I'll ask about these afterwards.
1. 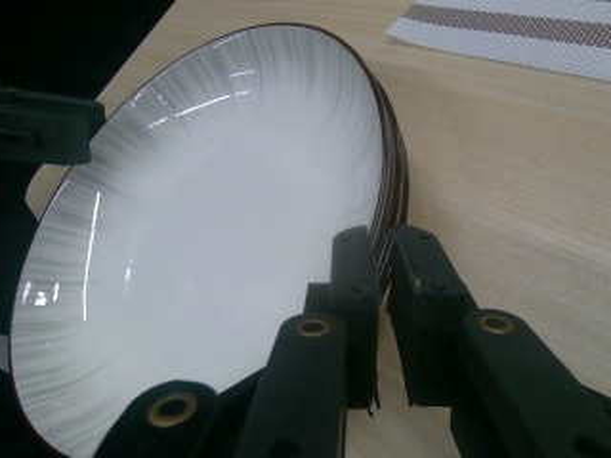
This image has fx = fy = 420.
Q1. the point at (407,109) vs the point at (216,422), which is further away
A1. Checking the point at (407,109) against the point at (216,422), the farther from the camera turns out to be the point at (407,109).

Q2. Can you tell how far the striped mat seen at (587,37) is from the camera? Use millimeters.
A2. The z-distance from the camera to the striped mat seen at (587,37) is 155 mm.

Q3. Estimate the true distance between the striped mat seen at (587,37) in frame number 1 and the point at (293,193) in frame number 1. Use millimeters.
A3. distance from the striped mat seen at (587,37) in frame number 1 to the point at (293,193) in frame number 1 is roughly 135 mm

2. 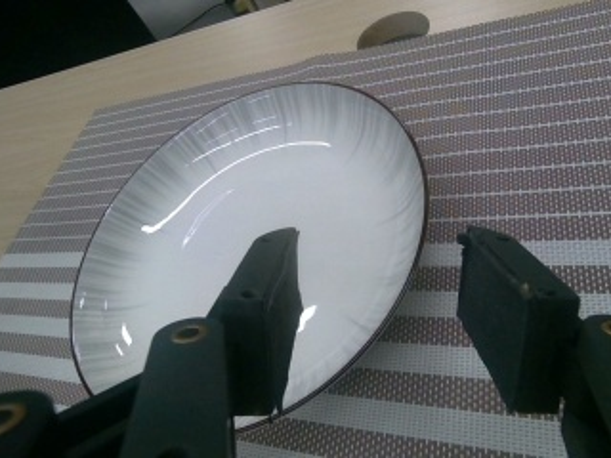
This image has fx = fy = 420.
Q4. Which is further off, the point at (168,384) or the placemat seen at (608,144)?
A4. As for the point at (168,384) and the placemat seen at (608,144), the farther away is the placemat seen at (608,144).

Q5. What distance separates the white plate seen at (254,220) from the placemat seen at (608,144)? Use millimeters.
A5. The straight-line distance between the white plate seen at (254,220) and the placemat seen at (608,144) is 177 mm.

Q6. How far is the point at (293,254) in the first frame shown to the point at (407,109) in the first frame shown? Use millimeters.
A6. Going straight from the point at (293,254) in the first frame shown to the point at (407,109) in the first frame shown covers 86 mm.

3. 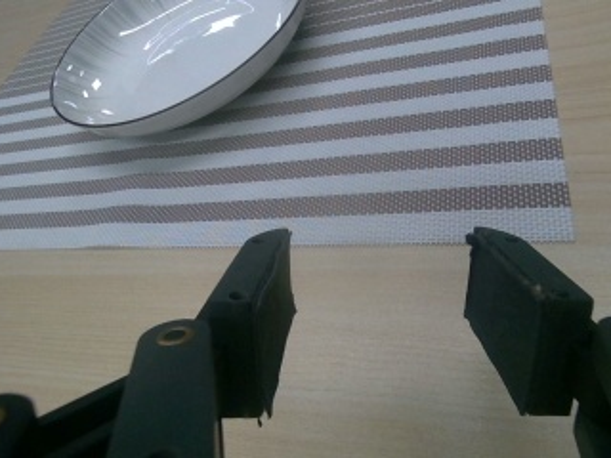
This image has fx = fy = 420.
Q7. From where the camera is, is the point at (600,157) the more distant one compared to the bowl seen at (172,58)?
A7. no

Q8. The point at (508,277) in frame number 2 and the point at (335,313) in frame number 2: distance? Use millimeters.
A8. The actual distance between the point at (508,277) in frame number 2 and the point at (335,313) in frame number 2 is close to 117 mm.

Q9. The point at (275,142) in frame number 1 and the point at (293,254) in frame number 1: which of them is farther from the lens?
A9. Of the point at (275,142) in frame number 1 and the point at (293,254) in frame number 1, the more remote from the camera is the point at (275,142) in frame number 1.

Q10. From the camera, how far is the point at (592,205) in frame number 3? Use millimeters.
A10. The z-distance from the camera to the point at (592,205) in frame number 3 is 142 mm.

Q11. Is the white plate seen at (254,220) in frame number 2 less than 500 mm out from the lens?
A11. yes

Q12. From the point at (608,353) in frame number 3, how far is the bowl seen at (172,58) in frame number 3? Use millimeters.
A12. The vector from the point at (608,353) in frame number 3 to the bowl seen at (172,58) in frame number 3 has a length of 321 mm.

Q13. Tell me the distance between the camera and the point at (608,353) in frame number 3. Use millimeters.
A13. The point at (608,353) in frame number 3 appears at a camera distance of 57 mm.

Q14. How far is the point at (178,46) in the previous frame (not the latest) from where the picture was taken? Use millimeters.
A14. The point at (178,46) in the previous frame (not the latest) is at a depth of 410 mm.

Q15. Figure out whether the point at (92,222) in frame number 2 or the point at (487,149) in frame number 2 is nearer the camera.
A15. Comparing the point at (487,149) in frame number 2 and the point at (92,222) in frame number 2, the smaller distance from the camera belongs to the point at (487,149) in frame number 2.

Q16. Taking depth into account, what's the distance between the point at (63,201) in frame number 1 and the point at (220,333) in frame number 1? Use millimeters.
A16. distance from the point at (63,201) in frame number 1 to the point at (220,333) in frame number 1 is roughly 117 mm

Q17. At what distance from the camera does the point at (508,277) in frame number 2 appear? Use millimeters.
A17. The photo places the point at (508,277) in frame number 2 at a depth of 74 mm.

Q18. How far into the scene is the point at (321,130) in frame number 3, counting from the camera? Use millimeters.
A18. The camera depth at the point at (321,130) in frame number 3 is 216 mm.

